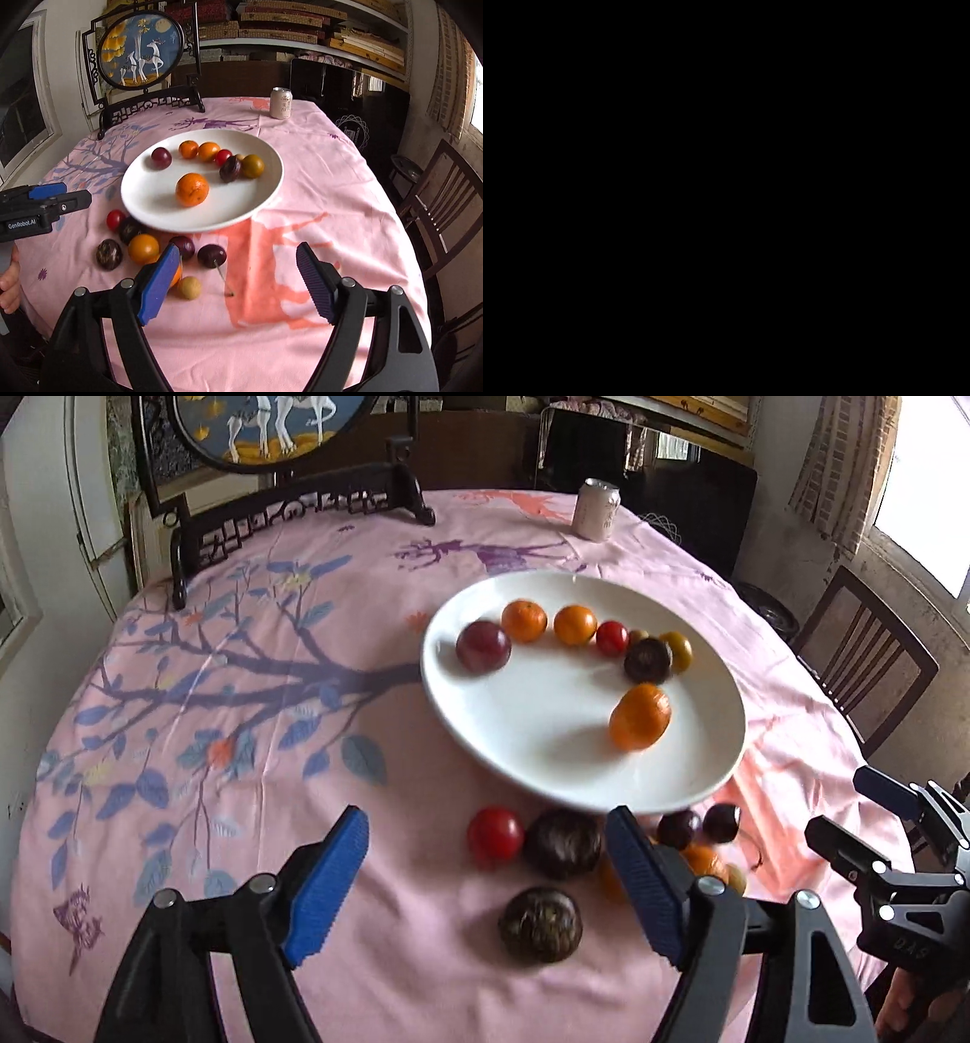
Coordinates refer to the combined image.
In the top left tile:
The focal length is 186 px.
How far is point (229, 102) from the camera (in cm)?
63.2
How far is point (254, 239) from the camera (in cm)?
21.9
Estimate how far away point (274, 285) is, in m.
0.176
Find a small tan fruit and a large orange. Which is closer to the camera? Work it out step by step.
Small tan fruit: at (188, 288), depth ≈ 15.9 cm
Large orange: at (192, 189), depth ≈ 22.4 cm
Comparison: 15.9 < 22.4
Closer to the camera: small tan fruit
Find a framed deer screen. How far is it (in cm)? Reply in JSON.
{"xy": [141, 51], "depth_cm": 40.7}
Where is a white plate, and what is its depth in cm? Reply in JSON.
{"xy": [151, 208], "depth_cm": 24.7}
